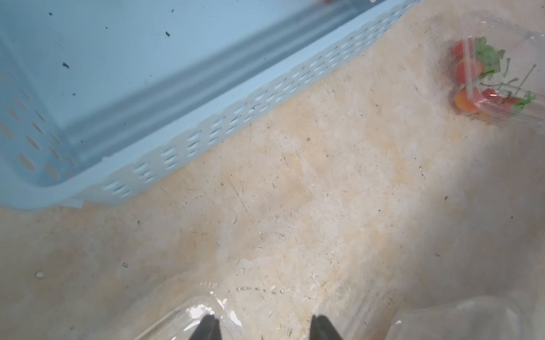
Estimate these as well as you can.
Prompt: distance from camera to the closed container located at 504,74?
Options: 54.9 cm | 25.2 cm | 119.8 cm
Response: 25.2 cm

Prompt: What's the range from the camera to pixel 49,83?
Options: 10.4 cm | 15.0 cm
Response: 15.0 cm

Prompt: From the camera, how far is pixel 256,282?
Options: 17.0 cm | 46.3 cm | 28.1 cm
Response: 17.0 cm

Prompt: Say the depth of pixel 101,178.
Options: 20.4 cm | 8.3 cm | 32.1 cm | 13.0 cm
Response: 8.3 cm

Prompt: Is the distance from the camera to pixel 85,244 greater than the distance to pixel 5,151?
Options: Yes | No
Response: Yes

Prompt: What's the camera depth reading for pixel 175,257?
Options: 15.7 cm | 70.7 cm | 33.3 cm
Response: 15.7 cm

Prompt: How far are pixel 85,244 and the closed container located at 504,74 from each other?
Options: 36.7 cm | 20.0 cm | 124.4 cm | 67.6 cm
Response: 36.7 cm

